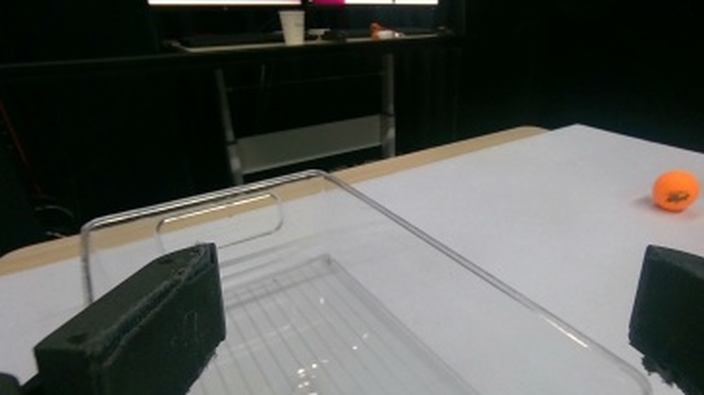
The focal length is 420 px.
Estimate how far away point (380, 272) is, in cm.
33.2
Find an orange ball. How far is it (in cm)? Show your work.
Position in the image: (674, 195)
Endpoints: (661, 175), (689, 204)
Size in pixels = √((689 − 661)² + (204 − 175)²) = 40 px
Actual size ≈ 3.8 cm
Distance = focal length × actual size / size in pixels = 420 × 3.8 / 40 = 39.9 cm
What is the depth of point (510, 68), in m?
1.292
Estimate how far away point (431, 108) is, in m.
2.511
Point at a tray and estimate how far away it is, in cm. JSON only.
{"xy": [390, 361], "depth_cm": 25.0}
